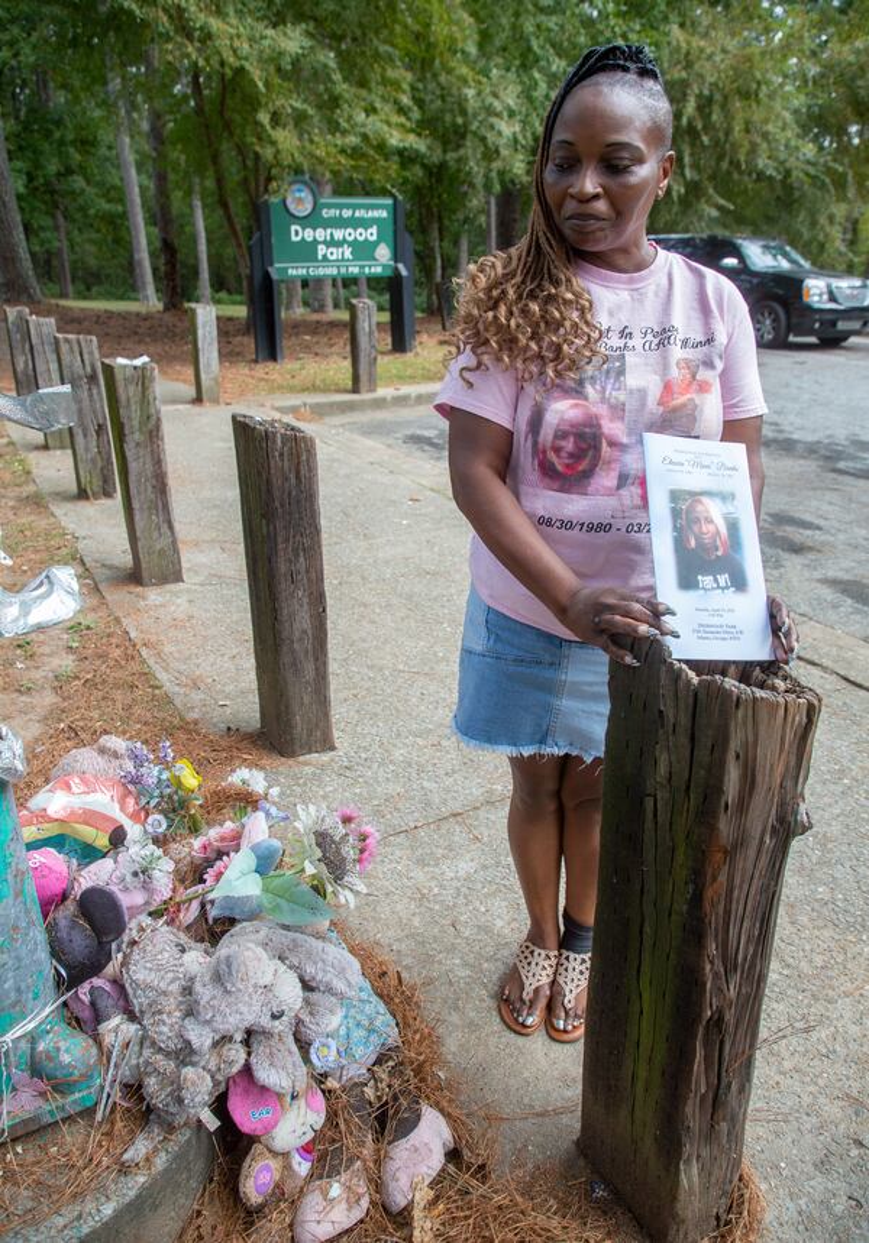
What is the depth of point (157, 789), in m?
2.51
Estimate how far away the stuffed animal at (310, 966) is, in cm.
184.0
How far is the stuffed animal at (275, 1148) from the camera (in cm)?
169.0
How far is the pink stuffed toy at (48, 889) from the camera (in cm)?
194.6
